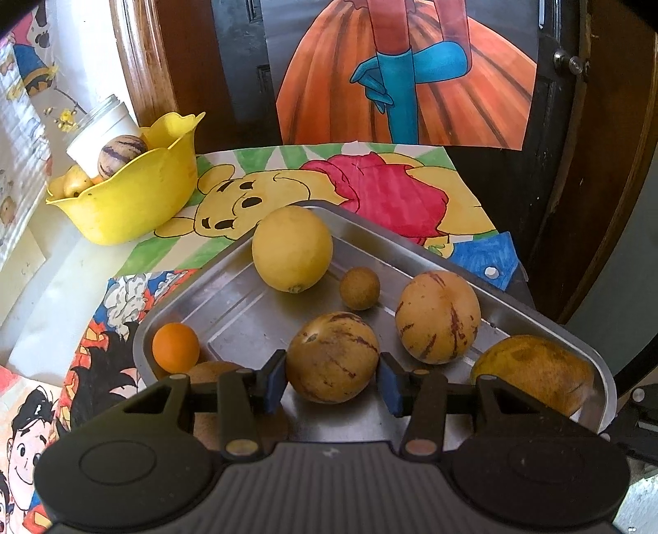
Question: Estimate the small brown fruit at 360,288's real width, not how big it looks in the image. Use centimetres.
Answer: The small brown fruit at 360,288: about 2.7 cm.

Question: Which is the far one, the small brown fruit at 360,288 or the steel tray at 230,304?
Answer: The steel tray sits farther back.

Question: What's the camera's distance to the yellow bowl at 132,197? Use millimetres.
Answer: About 244 mm.

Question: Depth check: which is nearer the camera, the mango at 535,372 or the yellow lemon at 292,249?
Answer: It's the mango.

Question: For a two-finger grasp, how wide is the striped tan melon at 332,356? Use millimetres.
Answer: Around 46 mm across.

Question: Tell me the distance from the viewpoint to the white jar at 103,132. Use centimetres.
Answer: 21.0 cm, roughly.

